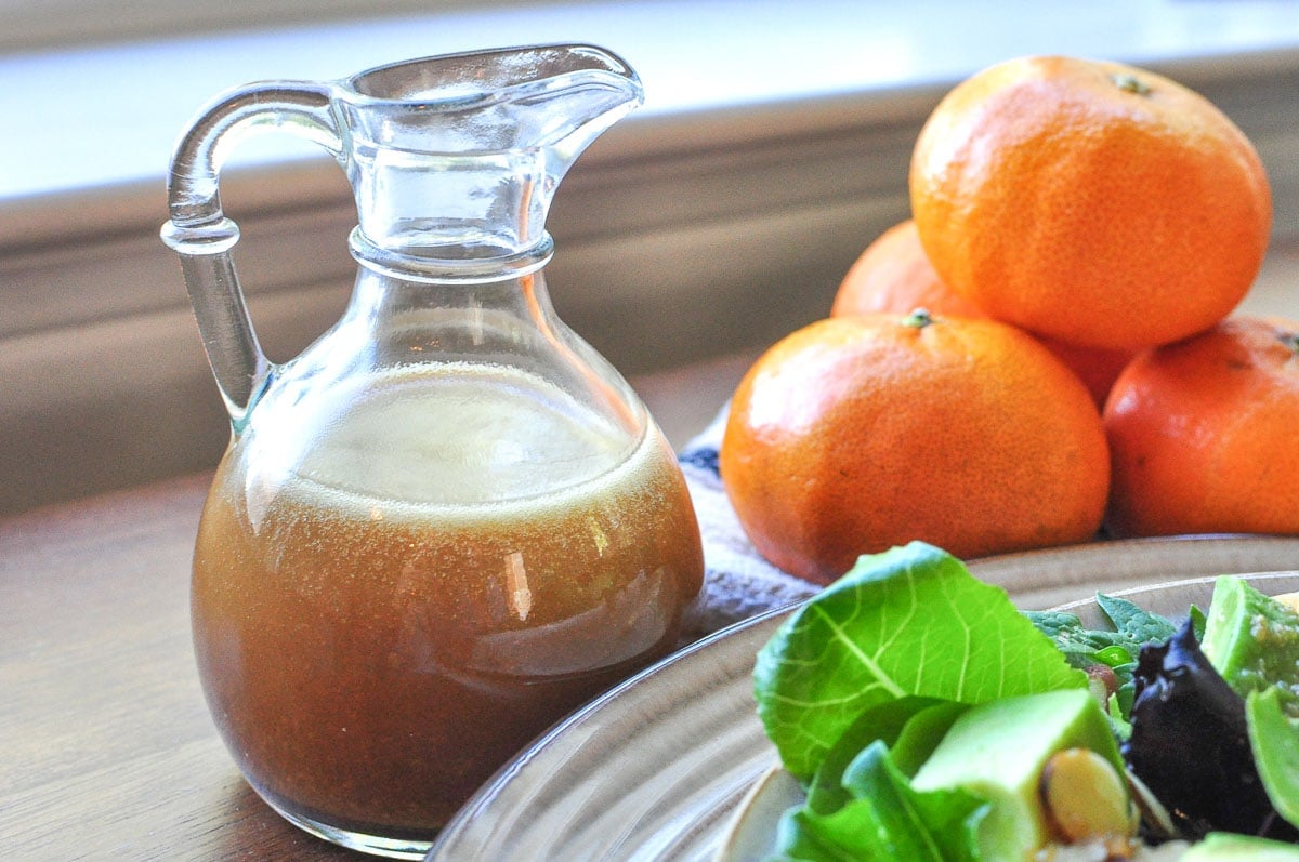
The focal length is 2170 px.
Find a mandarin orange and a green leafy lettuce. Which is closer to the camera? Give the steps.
Mandarin orange: at (909, 441), depth ≈ 41.5 cm
Green leafy lettuce: at (896, 650), depth ≈ 31.0 cm
Depths: 31.0 < 41.5
Closer: green leafy lettuce
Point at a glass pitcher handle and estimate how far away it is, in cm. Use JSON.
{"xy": [222, 233], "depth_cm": 35.4}
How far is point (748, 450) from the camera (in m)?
0.432
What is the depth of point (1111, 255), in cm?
43.3
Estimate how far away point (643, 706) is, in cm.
35.4
